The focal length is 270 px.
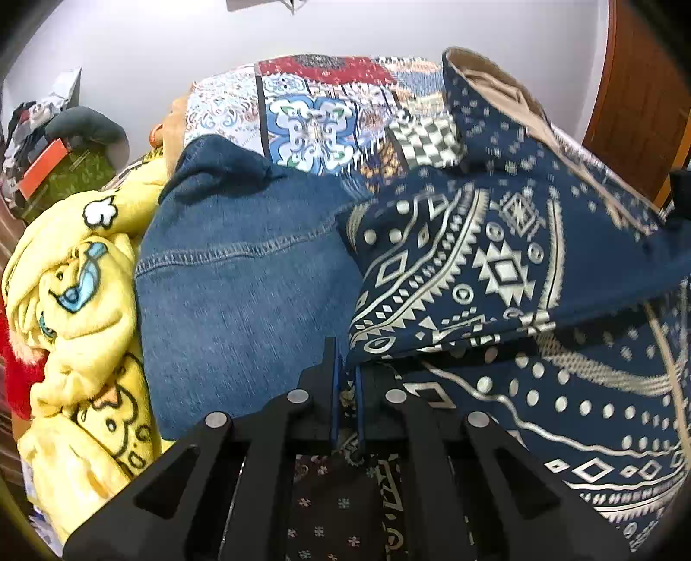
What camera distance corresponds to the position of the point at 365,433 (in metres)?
0.07

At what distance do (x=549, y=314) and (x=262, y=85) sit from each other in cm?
39.7

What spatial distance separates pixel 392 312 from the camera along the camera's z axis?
127 millimetres

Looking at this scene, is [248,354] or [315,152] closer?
[248,354]

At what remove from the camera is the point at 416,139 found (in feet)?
0.85

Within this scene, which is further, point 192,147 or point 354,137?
point 354,137

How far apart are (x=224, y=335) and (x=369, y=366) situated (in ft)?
0.34

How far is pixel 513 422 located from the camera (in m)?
0.09

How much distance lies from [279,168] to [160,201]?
5.37 inches

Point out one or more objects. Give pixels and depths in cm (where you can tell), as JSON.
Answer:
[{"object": "navy patterned hoodie", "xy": [496, 268], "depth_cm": 12.8}, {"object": "white wall", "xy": [172, 39]}, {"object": "yellow cartoon blanket", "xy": [82, 311]}, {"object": "patchwork quilt", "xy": [319, 125], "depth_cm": 30.0}]

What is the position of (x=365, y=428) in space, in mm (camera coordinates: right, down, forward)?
(6, 43, 68)

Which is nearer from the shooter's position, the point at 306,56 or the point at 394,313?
the point at 394,313

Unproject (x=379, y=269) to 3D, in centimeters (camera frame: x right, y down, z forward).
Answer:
(1.9, -0.5, 15.2)

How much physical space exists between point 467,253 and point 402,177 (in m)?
0.11

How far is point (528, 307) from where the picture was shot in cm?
11.4

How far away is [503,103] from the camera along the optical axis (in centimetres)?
26.0

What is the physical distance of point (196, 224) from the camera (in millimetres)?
201

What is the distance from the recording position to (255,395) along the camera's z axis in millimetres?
135
